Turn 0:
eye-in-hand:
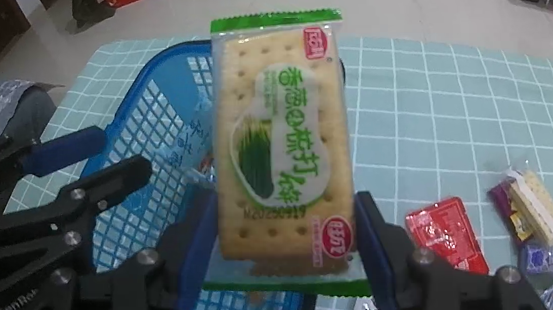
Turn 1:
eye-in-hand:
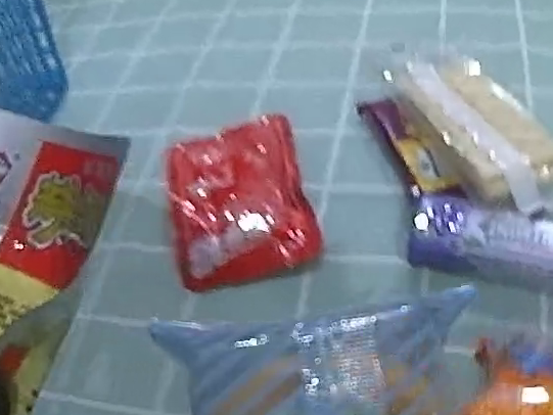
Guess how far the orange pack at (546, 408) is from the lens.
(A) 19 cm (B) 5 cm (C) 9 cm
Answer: A
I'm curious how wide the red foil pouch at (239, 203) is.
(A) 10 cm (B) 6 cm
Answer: B
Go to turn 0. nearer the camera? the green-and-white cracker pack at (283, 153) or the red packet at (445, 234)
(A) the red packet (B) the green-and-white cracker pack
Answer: B
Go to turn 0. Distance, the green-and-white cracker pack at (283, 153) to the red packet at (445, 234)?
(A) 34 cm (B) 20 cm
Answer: B
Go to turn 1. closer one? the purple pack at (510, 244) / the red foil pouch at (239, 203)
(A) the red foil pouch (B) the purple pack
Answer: B
